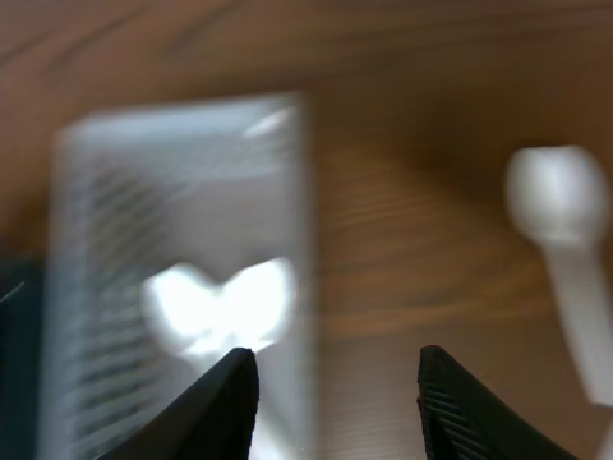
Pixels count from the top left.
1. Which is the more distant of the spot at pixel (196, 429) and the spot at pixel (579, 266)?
The spot at pixel (579, 266)
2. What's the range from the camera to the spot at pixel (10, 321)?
Around 31.6 centimeters
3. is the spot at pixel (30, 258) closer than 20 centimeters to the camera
Nope
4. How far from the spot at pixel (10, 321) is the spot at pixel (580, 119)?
Around 43.5 centimeters
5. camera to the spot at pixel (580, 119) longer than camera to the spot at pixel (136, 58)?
Nope
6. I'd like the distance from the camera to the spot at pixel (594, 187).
Around 26.7 centimeters
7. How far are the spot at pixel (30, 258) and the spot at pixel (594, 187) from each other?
Around 41.5 centimeters
